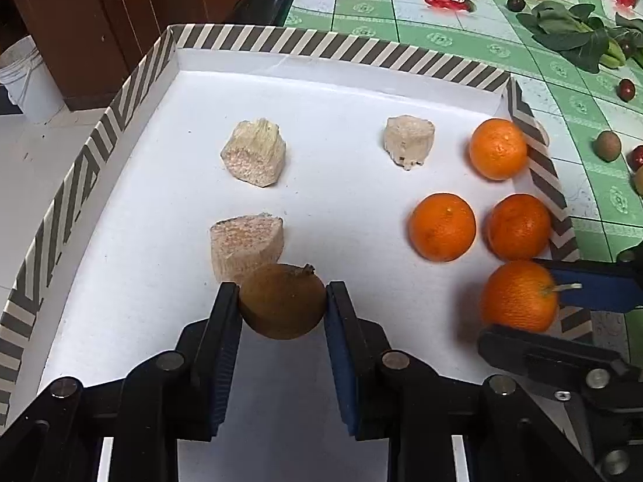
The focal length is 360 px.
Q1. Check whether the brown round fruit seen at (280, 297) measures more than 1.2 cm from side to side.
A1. Yep.

